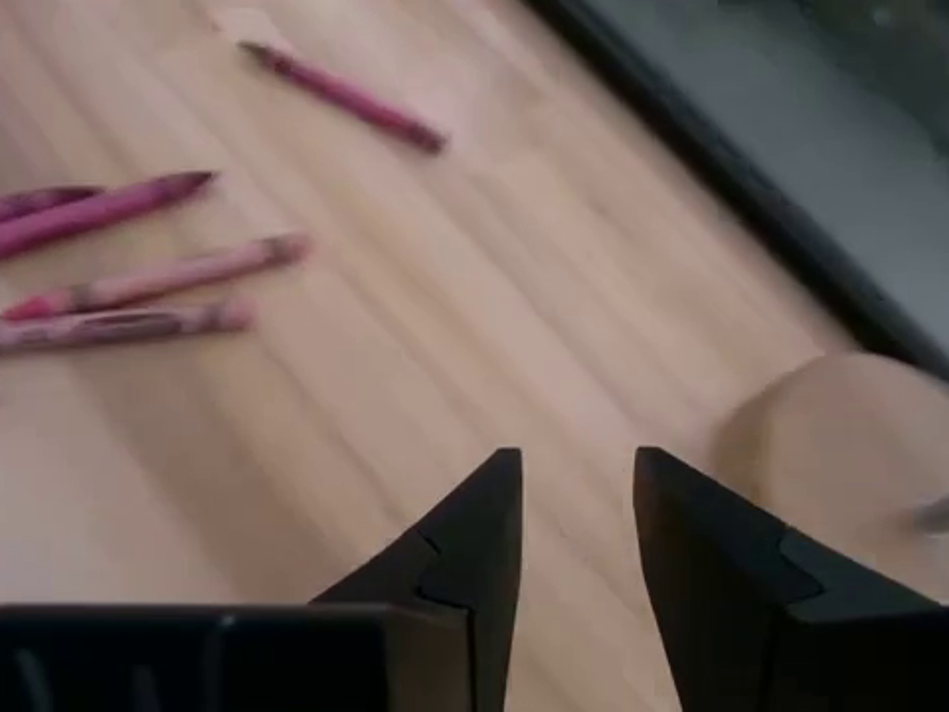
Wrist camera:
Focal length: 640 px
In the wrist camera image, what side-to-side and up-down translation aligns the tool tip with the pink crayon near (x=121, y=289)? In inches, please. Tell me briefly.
Approximately 5.4 inches left and 0.2 inches up.
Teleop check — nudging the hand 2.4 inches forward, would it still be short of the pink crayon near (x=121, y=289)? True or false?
True
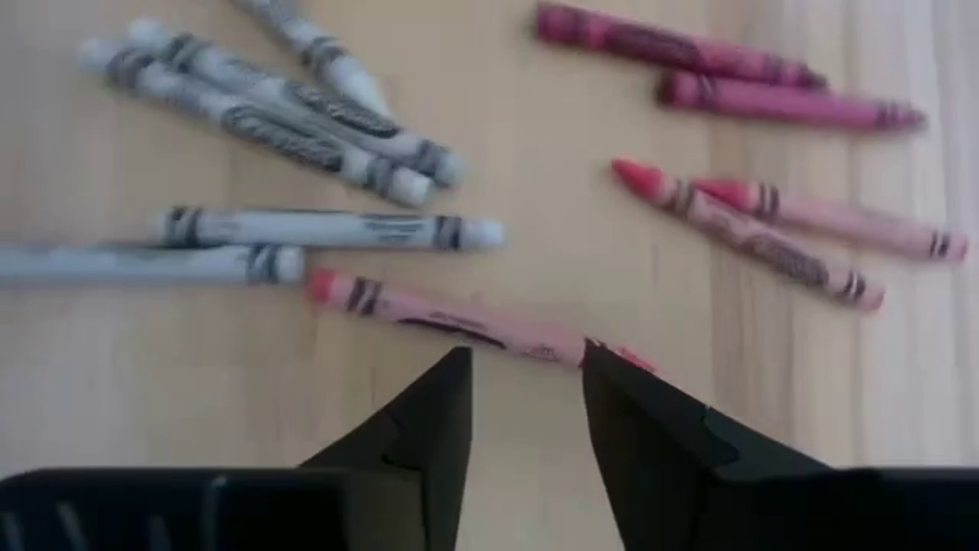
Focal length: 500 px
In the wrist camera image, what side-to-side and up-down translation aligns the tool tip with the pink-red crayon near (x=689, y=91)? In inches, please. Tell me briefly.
Approximately 1.8 inches right and 2.2 inches up.
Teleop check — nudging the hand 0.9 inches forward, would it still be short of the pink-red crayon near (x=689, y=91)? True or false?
True
